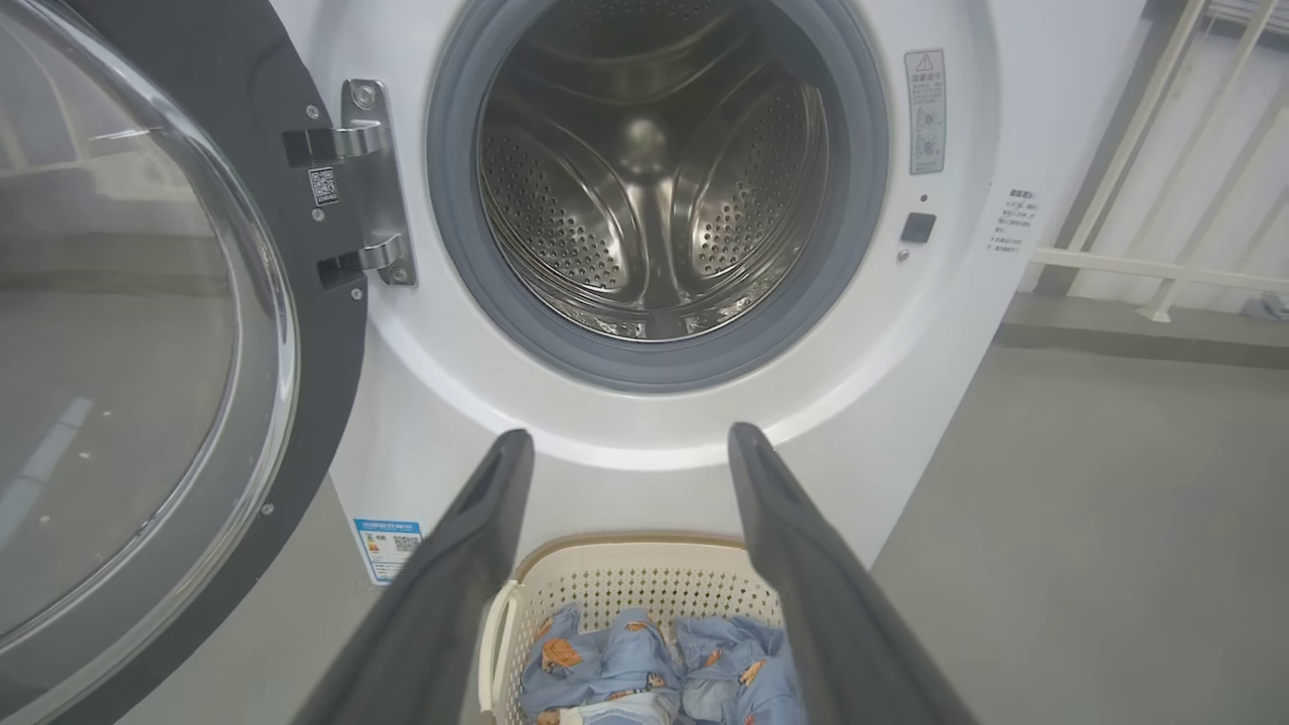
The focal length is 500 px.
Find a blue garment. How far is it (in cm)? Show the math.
Pixel: (601, 666)
Edge pixels: (527, 662), (675, 669)
Size in pixels = √((675 − 527)² + (669 − 662)²) = 148 px
Physical size ≈ 13.5 cm
Distance from the camera = focal length × physical size ÷ size in pixels = 500 × 13.5 ÷ 148 = 45.6 cm
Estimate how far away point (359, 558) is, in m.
0.590
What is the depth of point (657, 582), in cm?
52.7
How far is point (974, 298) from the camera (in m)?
0.392
